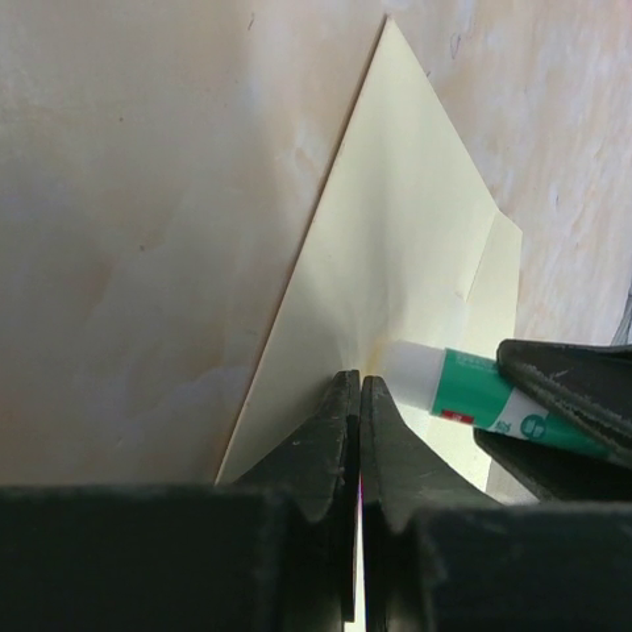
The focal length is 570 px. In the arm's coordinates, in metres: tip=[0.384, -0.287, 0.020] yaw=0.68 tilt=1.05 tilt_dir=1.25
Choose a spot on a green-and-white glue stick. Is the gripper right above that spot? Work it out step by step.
Green-and-white glue stick: pixel (443, 381)
Spot straight below the gripper: (356, 389)
Gap right in the picture ≈ 0.015 m
Gap up in the picture ≈ 0.002 m
Picture right, in the arm's axes = (cos(yaw), sin(yaw)) = (cos(0.68), sin(0.68)) = (0.778, 0.629)
Picture up, in the arm's axes = (-sin(yaw), cos(yaw)) = (-0.629, 0.778)
Move = gap right × picture right + gap up × picture up = 0.015 × (0.778, 0.629) + 0.002 × (-0.629, 0.778) = (0.010, 0.011) m
Goal = tip + move = (0.384, -0.287) + (0.010, 0.011) = (0.394, -0.276) m
Distance to move = √(0.010² + 0.011²) = 0.015 m
Lined up (within 0.02 m)? 0.015 < 0.02, so yes
